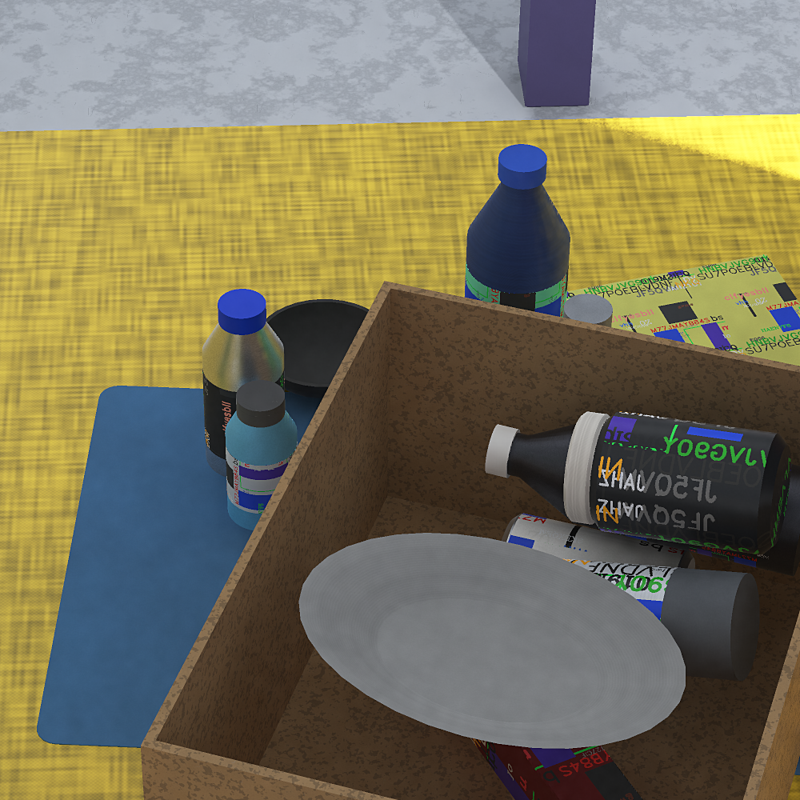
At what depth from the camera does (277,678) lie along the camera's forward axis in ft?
5.46

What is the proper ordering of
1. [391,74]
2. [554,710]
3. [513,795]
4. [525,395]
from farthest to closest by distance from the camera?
[391,74] > [525,395] > [513,795] > [554,710]

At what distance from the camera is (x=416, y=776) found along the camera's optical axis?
5.447 ft

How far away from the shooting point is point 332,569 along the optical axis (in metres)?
1.57

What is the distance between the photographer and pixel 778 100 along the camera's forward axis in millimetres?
3279

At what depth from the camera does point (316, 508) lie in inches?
65.81

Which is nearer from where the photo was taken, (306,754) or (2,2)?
(306,754)

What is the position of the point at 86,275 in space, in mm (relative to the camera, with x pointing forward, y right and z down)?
(2020, -219, -87)

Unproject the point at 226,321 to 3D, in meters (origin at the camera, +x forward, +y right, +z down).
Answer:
(1.791, -0.107, -0.049)

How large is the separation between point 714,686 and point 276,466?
30.1cm

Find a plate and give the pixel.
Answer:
[492, 640]

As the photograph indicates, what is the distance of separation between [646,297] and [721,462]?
0.40 metres

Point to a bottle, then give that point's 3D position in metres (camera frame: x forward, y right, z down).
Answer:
[257,450], at (1.779, -0.088, 0.031)

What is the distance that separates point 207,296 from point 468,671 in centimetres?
54.7

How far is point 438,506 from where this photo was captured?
1835mm

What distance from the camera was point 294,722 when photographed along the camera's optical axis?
169.2 centimetres

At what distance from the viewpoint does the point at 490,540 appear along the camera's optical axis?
5.349ft

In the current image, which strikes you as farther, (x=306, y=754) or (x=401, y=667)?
(x=306, y=754)

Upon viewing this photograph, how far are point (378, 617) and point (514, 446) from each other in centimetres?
20.0
